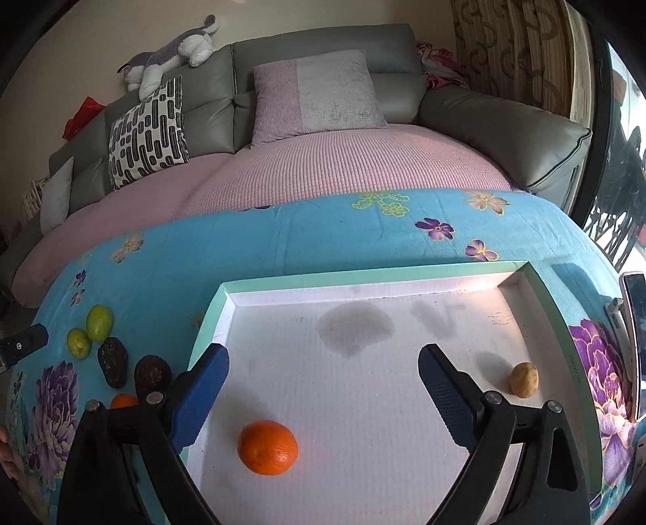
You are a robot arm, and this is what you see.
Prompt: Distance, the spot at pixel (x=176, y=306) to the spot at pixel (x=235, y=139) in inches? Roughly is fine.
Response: Approximately 32 inches

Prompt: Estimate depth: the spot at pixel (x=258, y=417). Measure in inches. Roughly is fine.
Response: Approximately 6 inches

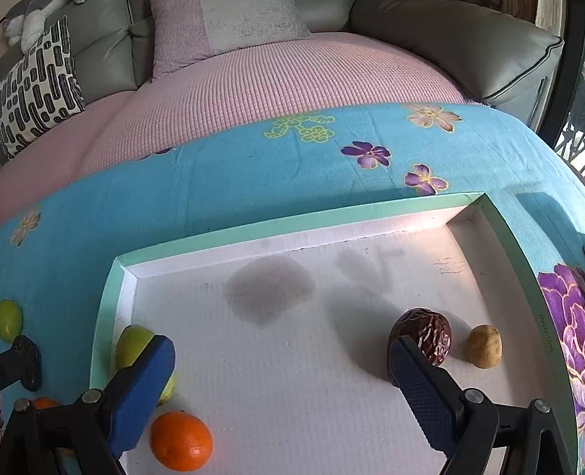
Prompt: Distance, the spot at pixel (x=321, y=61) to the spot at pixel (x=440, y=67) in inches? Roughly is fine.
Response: Approximately 9 inches

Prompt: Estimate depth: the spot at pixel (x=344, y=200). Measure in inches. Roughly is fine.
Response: Approximately 9 inches

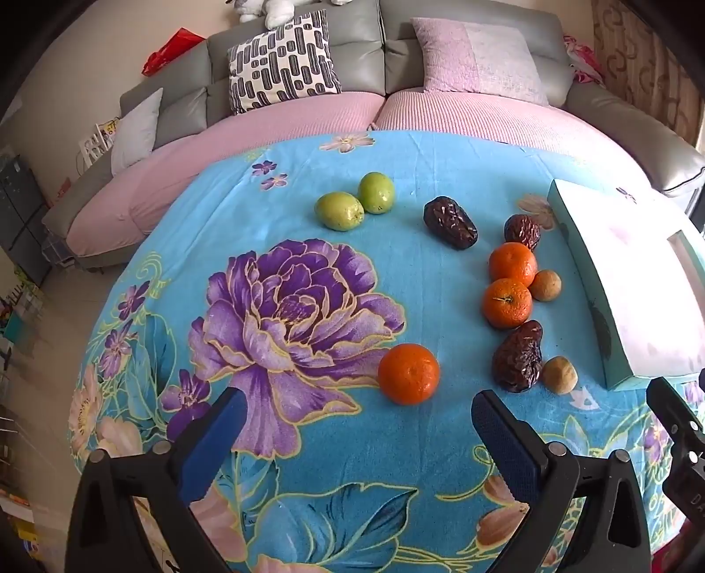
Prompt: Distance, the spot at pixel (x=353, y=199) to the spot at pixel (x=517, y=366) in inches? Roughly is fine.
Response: Approximately 8 inches

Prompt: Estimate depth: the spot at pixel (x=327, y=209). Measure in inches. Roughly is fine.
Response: Approximately 9 inches

